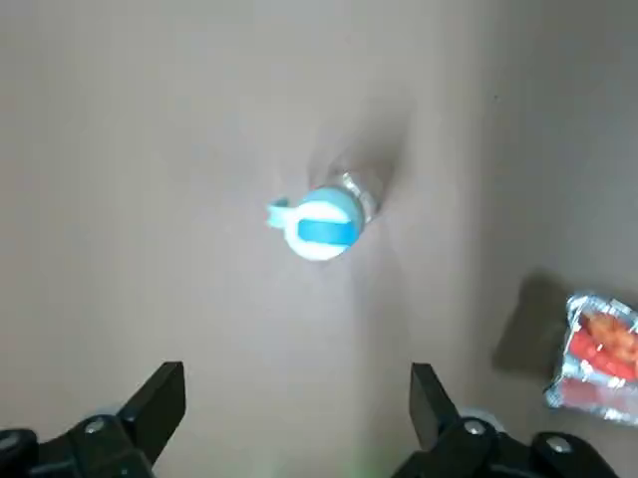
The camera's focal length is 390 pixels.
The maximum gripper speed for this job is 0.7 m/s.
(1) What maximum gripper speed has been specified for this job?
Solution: 0.7 m/s
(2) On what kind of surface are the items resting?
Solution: A plain, pale, smooth surface
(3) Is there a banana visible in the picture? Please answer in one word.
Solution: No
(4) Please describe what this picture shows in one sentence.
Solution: A clear container with a blue and white lid stands on a pale, smooth surface, with a shiny packet with red and orange printing at the right and two black gripper fingers along the bottom edge.
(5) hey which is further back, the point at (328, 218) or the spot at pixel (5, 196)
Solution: The spot at pixel (5, 196)
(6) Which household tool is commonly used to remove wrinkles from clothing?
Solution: An iron
